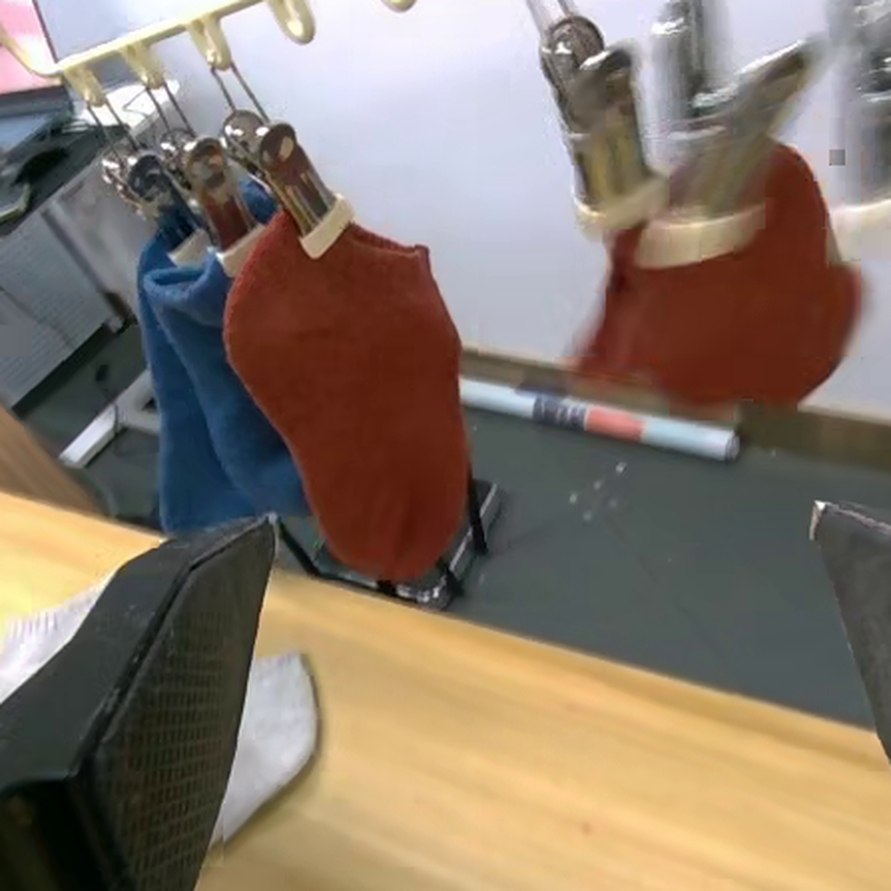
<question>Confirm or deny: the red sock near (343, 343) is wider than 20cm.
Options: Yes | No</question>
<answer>No</answer>
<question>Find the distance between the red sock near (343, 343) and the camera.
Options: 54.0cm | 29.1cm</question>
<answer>29.1cm</answer>
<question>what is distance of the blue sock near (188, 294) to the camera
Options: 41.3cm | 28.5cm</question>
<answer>28.5cm</answer>
